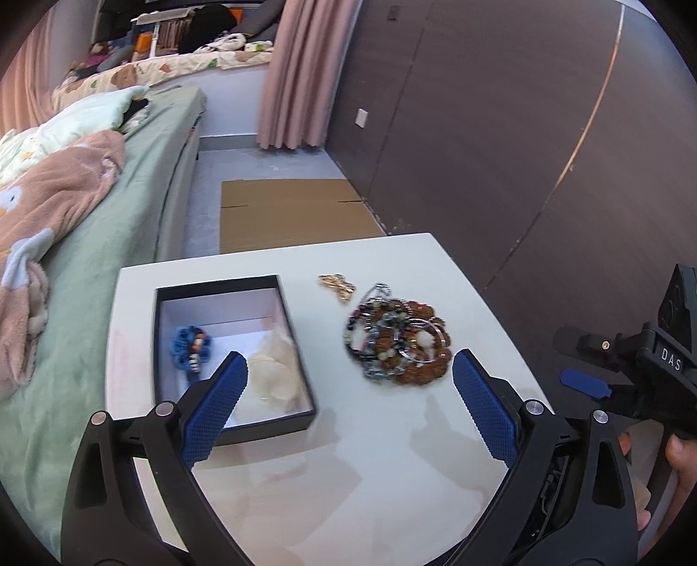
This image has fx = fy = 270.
**Depth estimate for the white table near (384, 457), please. Tell me briefly.**
Maybe 185 millimeters.

**The surface at (361, 268) from the white table near (384, 457), distance? Tell me briefly.**
My estimate is 216 millimeters.

**How much extra distance from the camera does the surface at (356, 231) have compared with the surface at (148, 149)? Tell me briefly.**
My estimate is 691 millimeters.

**Work out how far the surface at (346, 206) is from the camera's viewpoint. Tell me briefly.**
Depth: 1255 millimeters.

